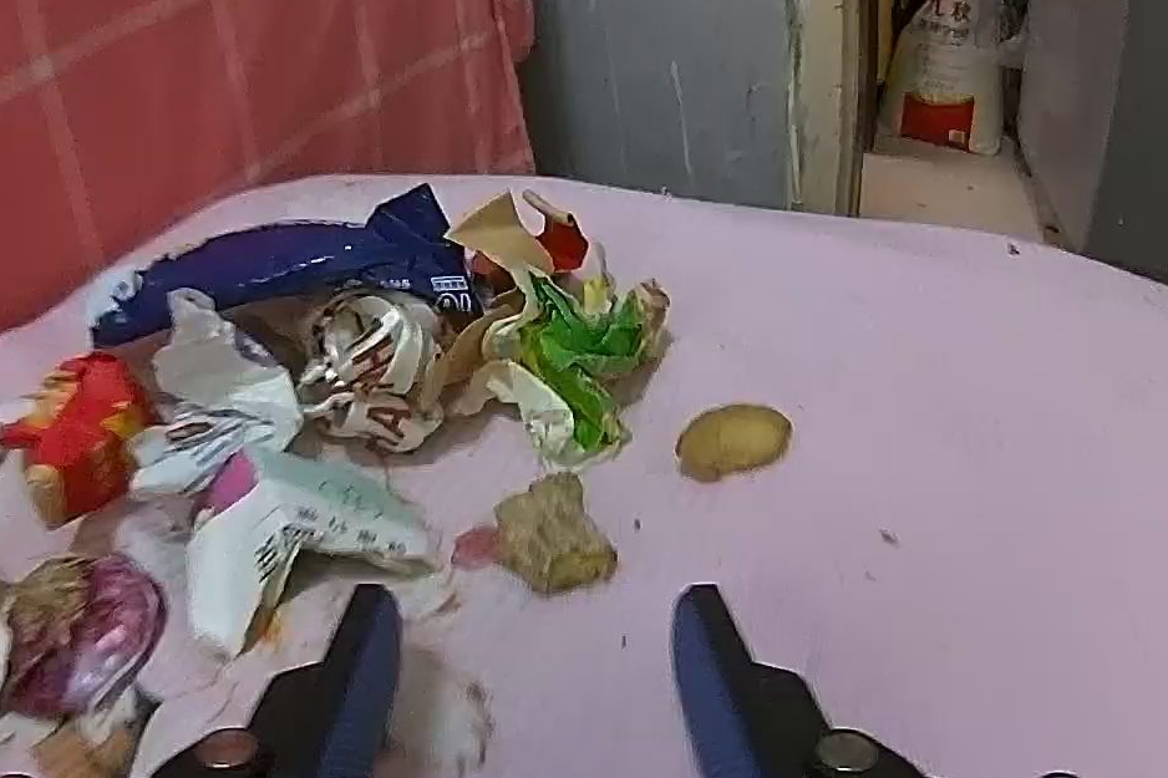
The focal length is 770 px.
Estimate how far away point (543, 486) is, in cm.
16.6
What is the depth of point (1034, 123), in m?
1.046
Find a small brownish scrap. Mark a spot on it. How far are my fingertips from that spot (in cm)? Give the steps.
Where the fingertips would meet: pixel (531, 616), depth ≈ 12.9 cm
Small brownish scrap: pixel (549, 544), depth ≈ 15.2 cm
Forward = object depth − fingertip depth = 15.2 − 12.9 = 2.3 cm
Right of the fingertips ≈ 0.4 cm
Down from the fingertips ≈ -0.9 cm
Distance = √(forward² + right² + down²) = √(2.3² + 0.4² + (-0.9)²) = 2.5 cm
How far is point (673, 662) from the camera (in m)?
0.129
